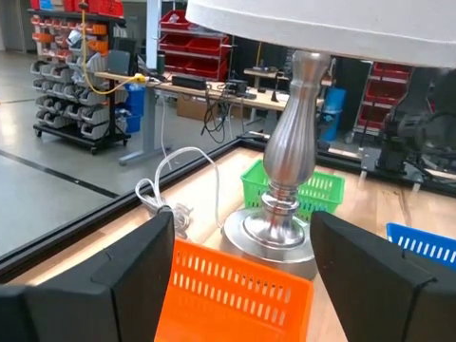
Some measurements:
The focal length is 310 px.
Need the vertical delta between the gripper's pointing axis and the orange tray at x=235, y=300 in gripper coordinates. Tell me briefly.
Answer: Looks like 0.161m down.
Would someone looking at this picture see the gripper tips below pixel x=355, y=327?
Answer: No.
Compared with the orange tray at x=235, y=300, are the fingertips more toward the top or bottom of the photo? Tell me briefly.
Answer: The fingertips are closer to the top edge than the orange tray at x=235, y=300.
